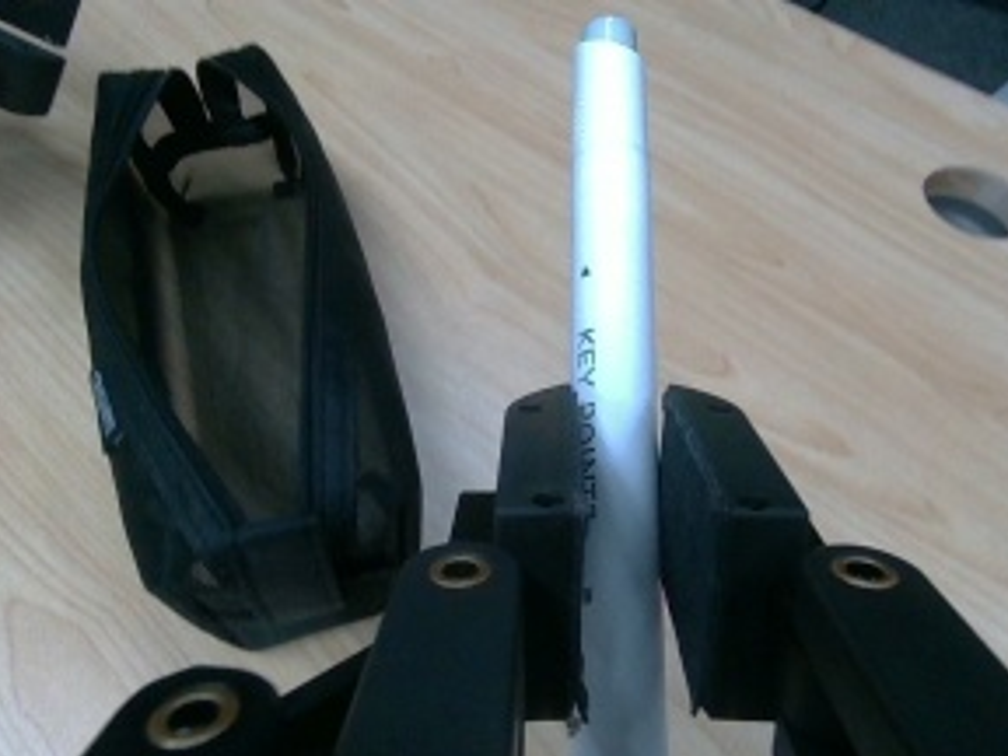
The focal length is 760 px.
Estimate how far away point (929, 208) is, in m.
0.342
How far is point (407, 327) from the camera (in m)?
0.285
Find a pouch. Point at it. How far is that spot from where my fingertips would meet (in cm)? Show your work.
Where the fingertips would meet: at (601, 463), depth ~ 11.2 cm
Pouch: at (257, 435), depth ~ 25.2 cm
Ahead = object depth - fingertip depth = 25.2 - 11.2 = 14.0 cm
Right of the fingertips ~ -10.3 cm
Down from the fingertips ~ -0.1 cm
Straight-line distance = sqrt(ahead**2 + right**2 + down**2) = sqrt(14.0**2 + (-10.3)**2 + (-0.1)**2) = 17.4 cm
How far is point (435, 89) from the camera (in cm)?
37.2
